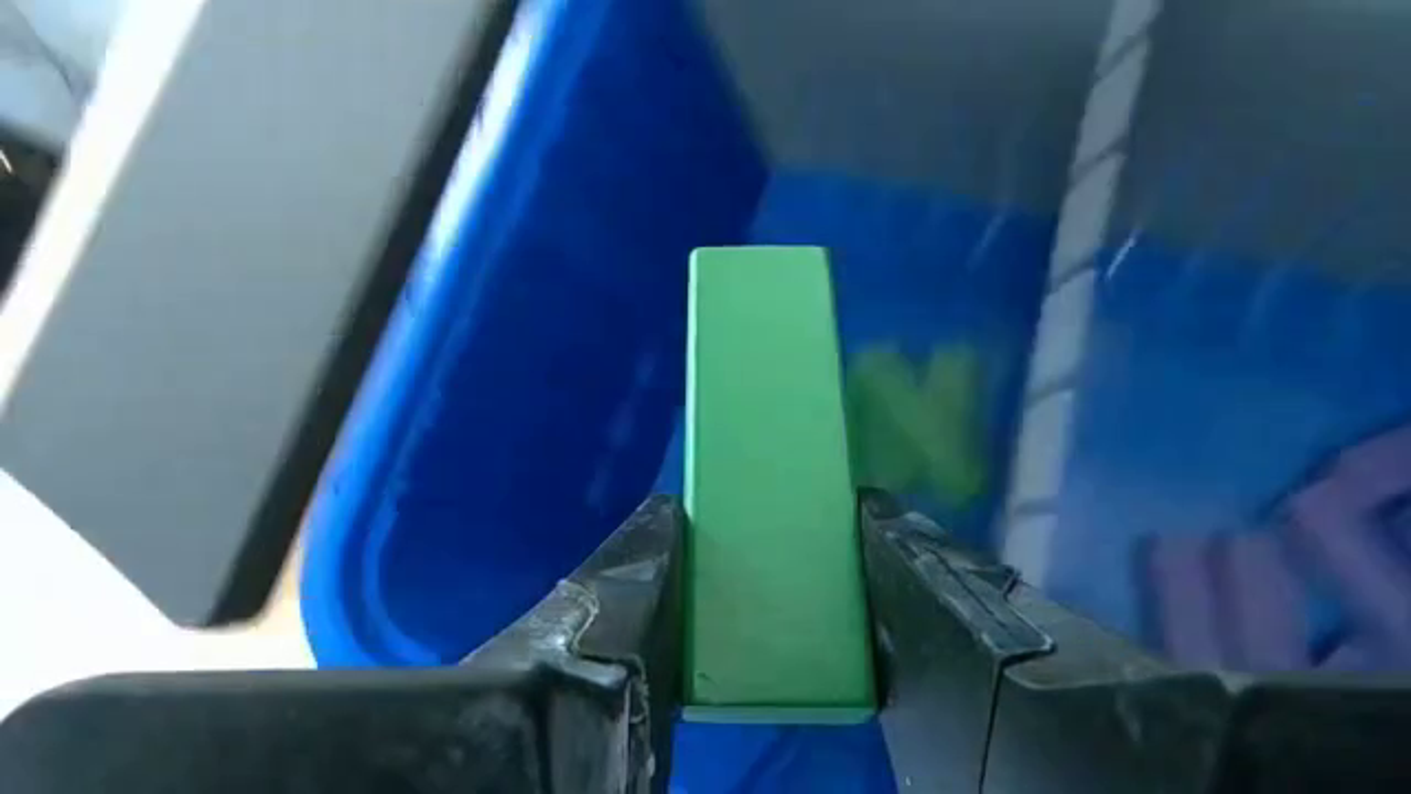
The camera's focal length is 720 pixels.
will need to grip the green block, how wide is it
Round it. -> 2cm
